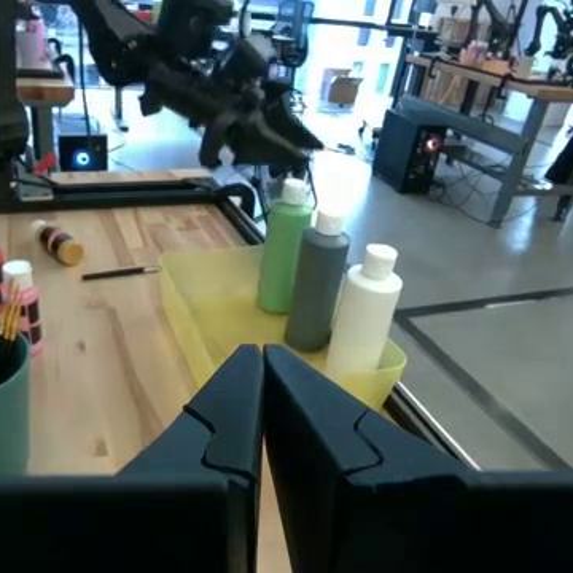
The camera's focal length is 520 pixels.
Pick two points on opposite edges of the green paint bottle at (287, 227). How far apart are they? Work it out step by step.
Actual span ≈ 16.5 cm
Edge pixels: (268, 310), (298, 180)
Span in the image = √((298 - 268)² + (310 - 180)²) = 133 px
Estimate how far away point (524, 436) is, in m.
1.673
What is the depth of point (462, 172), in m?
3.640
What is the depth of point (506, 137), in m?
3.056
